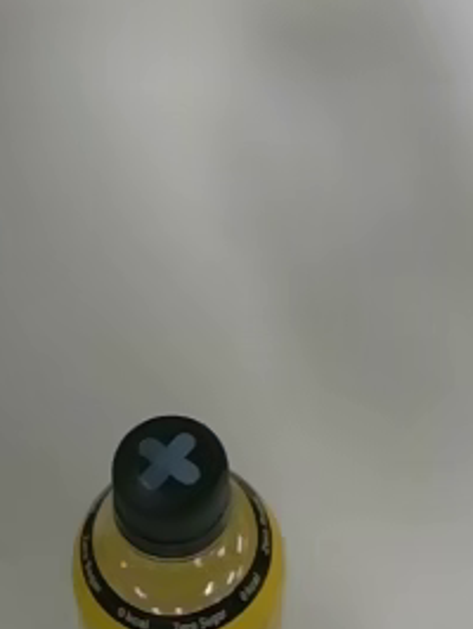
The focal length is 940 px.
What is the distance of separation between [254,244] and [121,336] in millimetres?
105

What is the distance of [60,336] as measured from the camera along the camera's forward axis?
0.518 metres

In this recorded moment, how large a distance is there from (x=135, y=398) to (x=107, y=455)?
3.7 cm

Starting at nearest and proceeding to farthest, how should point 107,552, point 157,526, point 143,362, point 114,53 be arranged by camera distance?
point 157,526 < point 107,552 < point 143,362 < point 114,53

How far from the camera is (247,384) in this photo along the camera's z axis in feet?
1.646

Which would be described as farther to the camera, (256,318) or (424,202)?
(424,202)

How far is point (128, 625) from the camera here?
25.5 cm

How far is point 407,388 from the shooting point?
0.502 m

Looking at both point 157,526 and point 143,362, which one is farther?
point 143,362

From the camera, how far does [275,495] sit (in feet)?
1.512

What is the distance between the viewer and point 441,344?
522 mm

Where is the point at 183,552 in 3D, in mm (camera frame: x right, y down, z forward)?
(-14, 61, 243)

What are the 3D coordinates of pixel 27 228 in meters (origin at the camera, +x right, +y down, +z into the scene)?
(-0.130, -0.054, 0.570)

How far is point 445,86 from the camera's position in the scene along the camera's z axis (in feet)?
2.191

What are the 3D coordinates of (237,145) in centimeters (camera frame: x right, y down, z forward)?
(0.1, -11.5, 62.5)

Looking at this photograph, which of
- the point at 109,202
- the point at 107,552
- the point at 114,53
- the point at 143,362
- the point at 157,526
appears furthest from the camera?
the point at 114,53

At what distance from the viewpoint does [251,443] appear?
479mm

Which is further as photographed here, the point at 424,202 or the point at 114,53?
the point at 114,53

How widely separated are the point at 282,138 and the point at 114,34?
6.97 inches

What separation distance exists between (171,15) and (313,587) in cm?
47.1

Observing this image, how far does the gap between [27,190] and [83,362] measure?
0.477ft

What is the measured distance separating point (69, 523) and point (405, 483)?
164 millimetres

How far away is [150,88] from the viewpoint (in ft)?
2.179
